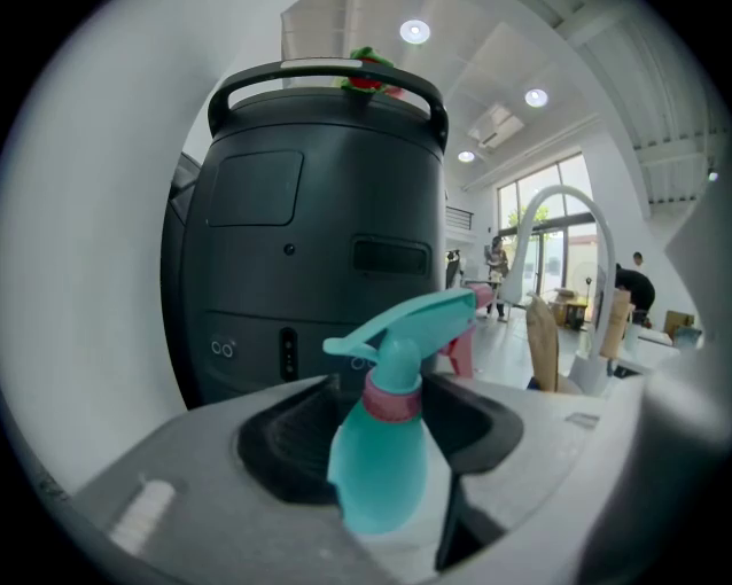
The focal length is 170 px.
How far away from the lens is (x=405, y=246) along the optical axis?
0.251m

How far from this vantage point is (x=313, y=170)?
8.62 inches

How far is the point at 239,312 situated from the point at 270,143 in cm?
26.8

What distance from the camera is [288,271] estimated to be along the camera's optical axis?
0.227 metres

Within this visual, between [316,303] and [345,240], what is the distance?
0.318 ft

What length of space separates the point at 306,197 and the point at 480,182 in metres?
7.151

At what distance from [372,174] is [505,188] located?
23.471 ft

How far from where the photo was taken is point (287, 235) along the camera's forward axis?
0.223 metres

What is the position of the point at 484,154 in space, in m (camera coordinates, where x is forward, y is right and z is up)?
(3.925, 3.749, 4.432)

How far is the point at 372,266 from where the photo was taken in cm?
24.3

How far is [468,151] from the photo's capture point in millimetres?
3931

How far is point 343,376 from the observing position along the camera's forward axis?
0.250 m

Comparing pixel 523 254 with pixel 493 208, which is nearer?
pixel 523 254

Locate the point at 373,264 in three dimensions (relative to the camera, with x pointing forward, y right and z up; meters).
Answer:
(0.243, 0.011, 0.040)

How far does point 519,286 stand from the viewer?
165 millimetres

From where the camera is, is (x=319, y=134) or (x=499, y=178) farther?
(x=499, y=178)

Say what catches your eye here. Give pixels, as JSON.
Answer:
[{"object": "bottle", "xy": [383, 469]}]

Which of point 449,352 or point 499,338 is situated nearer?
point 449,352
